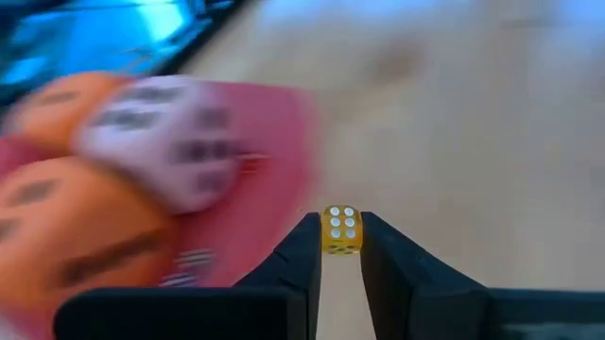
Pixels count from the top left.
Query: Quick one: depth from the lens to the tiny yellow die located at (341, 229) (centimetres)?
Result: 9 cm
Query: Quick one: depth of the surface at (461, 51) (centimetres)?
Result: 32 cm
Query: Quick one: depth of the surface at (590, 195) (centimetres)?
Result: 19 cm
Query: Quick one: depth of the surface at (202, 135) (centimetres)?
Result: 21 cm
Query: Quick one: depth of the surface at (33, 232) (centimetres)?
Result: 15 cm
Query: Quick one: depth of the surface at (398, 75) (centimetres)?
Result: 31 cm
